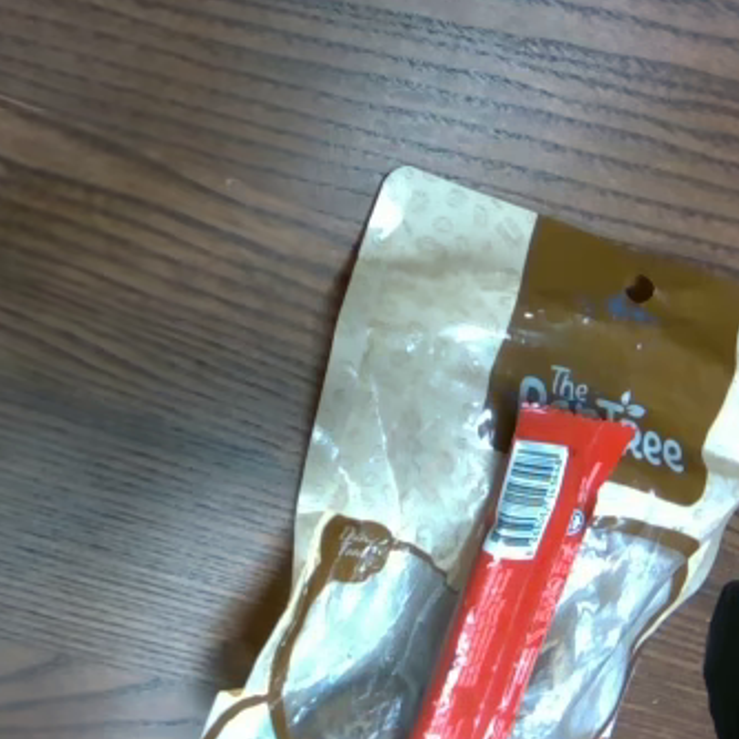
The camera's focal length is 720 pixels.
How far is it, along the gripper's heading, from the fingertips to the red stick @ x=527, y=545 (cm)?
=> 8.3 centimeters.
How far should the hand move laterally to line up with the brown-and-white snack pouch @ x=605, y=388 (cm)?
=> Right by 7.9 centimeters.
How much do the fingers need to go left or right to get in line with the red stick @ x=527, y=545 (cm)?
=> Right by 5.7 centimeters.
How far from the camera would you say the brown-and-white snack pouch @ x=605, y=388 is (cm)?
=> 19.8 centimeters.
